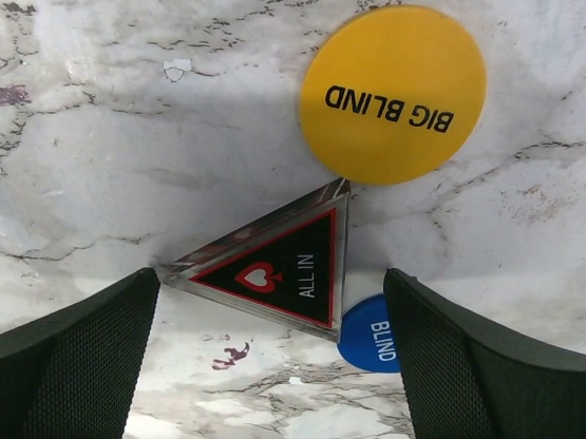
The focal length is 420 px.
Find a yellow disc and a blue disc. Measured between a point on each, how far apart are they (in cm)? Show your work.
Yellow disc: at (392, 100), depth ≈ 10.8 cm
Blue disc: at (365, 345), depth ≈ 17.1 cm
Offset across the image ≈ 8.3 cm
Depth offset = 17.1 − 10.8 = 6.3 cm
Total distance = √(offset across the image² + depth offset²) = √(8.3² + 6.3²) = 10.4 cm
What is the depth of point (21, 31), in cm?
10.0
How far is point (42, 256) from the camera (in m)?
0.146
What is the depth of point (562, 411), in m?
0.054
